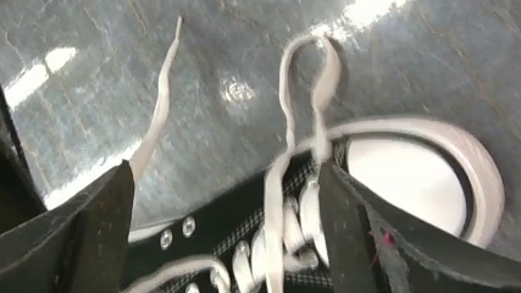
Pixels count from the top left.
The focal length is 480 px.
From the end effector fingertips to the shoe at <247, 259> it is 4 inches.
